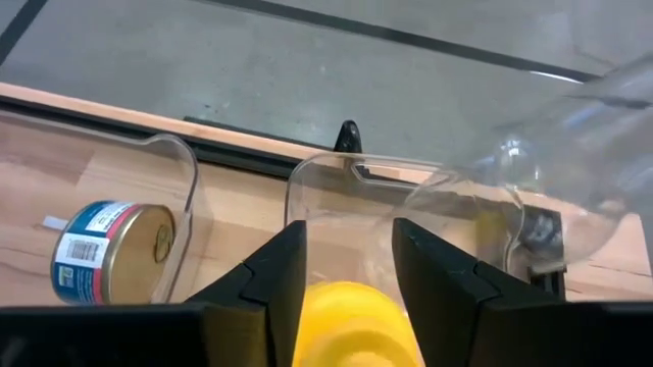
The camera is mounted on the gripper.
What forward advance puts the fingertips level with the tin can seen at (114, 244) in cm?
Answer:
roughly 9.1 centimetres
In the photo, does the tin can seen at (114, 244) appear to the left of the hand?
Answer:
yes
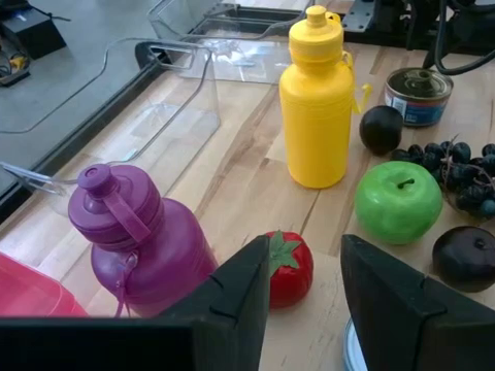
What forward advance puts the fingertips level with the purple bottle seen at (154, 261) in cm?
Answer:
roughly 7.3 centimetres
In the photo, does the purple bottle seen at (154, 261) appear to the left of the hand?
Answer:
yes
